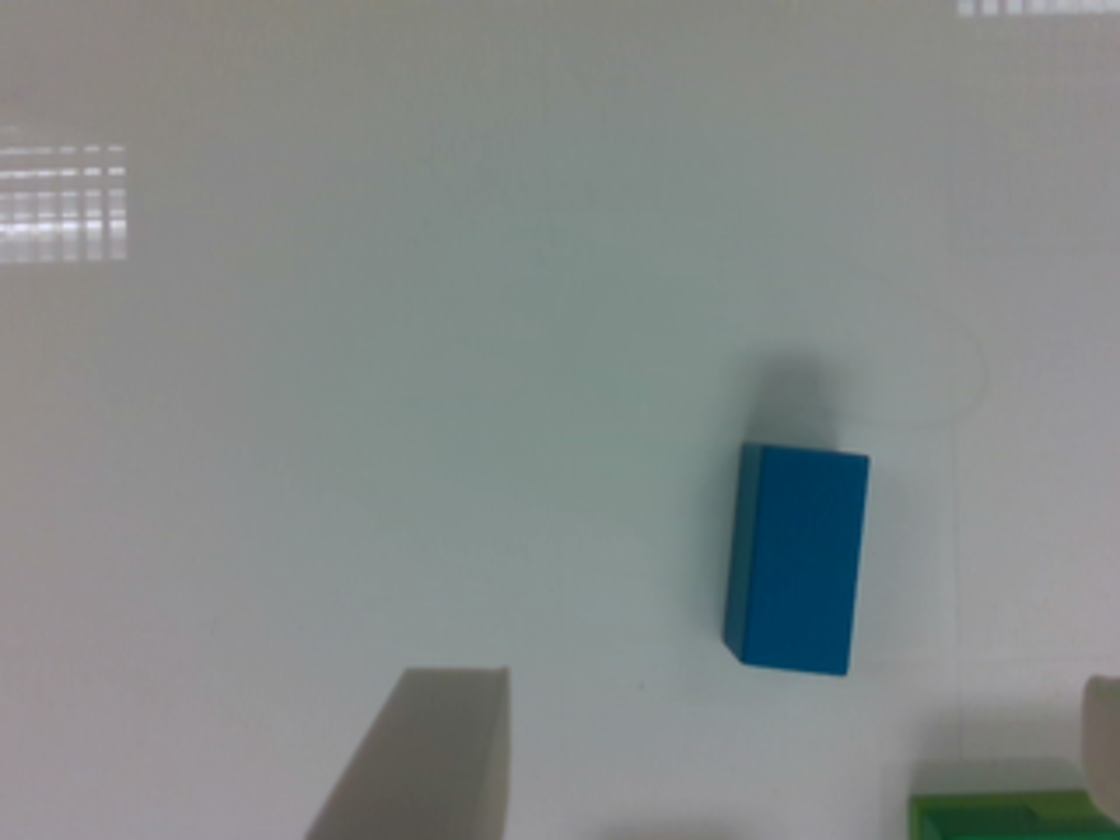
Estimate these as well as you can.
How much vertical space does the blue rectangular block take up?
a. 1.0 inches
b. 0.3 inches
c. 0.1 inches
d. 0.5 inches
a
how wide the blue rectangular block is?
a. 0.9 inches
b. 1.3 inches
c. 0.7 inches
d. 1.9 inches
b
